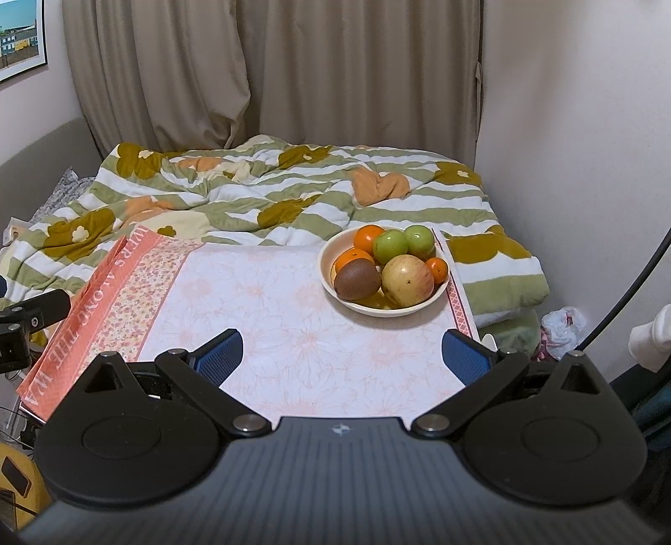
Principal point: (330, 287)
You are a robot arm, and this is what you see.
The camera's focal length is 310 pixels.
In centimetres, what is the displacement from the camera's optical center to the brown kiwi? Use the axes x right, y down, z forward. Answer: (2.3, 2.9, 40.5)
